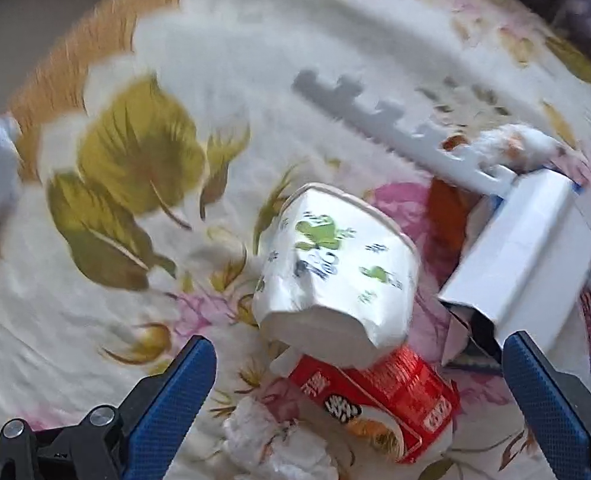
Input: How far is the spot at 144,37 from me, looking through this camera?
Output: 0.250 m
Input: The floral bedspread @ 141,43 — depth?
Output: 0.248 m
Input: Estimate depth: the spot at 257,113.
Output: 0.233 m
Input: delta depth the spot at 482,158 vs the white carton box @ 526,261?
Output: 0.047 m
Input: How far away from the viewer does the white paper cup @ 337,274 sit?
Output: 0.150 m
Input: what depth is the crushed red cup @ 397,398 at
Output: 0.157 m
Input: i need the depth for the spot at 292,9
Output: 0.256 m
